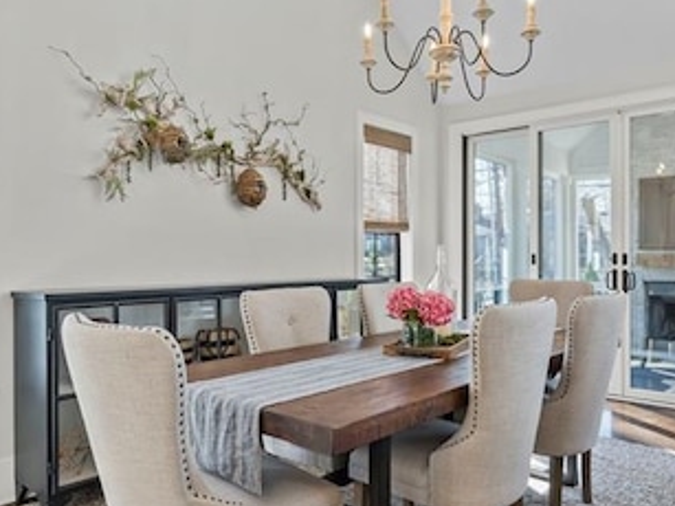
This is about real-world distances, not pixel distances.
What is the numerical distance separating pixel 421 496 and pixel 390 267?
3.49m

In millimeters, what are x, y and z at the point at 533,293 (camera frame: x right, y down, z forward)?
(1162, 238, 3540)

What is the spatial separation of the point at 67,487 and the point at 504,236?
400cm

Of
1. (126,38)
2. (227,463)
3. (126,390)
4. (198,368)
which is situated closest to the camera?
(126,390)

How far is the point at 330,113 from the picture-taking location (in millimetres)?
4620

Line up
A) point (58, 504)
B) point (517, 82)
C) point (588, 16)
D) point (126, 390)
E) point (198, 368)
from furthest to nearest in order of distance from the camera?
point (517, 82) → point (588, 16) → point (58, 504) → point (198, 368) → point (126, 390)

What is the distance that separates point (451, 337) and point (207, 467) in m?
1.20

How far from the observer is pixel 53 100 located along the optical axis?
10.3 ft

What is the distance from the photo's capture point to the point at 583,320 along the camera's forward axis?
7.58ft

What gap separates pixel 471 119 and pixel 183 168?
9.35 ft

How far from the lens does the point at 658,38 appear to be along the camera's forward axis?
419 cm

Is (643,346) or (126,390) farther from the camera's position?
(643,346)

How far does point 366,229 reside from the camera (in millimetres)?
4974

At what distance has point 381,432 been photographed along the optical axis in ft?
5.30

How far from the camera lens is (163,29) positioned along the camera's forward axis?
359 centimetres

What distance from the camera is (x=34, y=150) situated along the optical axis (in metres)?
3.07

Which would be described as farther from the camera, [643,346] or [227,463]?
[643,346]

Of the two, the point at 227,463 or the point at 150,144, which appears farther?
the point at 150,144

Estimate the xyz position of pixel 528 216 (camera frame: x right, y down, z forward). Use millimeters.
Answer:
(1671, -317, 5206)

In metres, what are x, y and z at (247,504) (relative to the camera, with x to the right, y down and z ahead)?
(-0.23, 0.67, 1.66)

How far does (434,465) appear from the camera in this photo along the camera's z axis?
6.31 feet

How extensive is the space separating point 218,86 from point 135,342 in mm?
2752

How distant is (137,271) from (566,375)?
2334 mm
